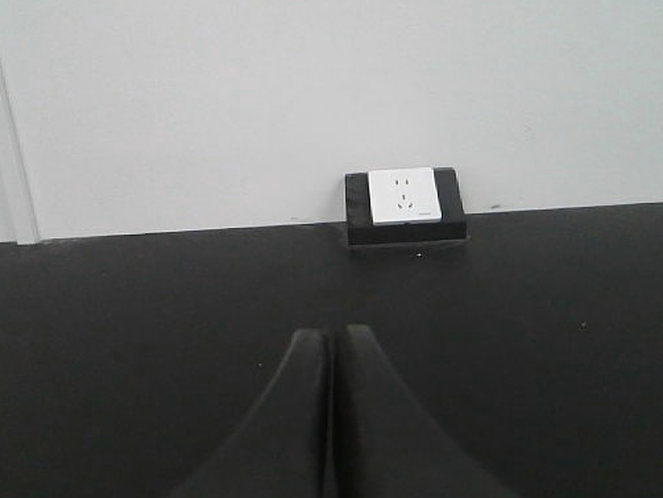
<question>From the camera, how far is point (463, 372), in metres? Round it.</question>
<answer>approximately 0.54m</answer>
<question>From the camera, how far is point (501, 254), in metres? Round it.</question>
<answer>approximately 0.75m</answer>
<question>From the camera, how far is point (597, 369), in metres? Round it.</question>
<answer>approximately 0.53m</answer>
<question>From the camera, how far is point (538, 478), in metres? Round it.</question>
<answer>approximately 0.43m</answer>
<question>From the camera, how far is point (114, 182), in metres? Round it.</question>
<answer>approximately 0.85m</answer>
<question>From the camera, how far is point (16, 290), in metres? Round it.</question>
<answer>approximately 0.72m</answer>
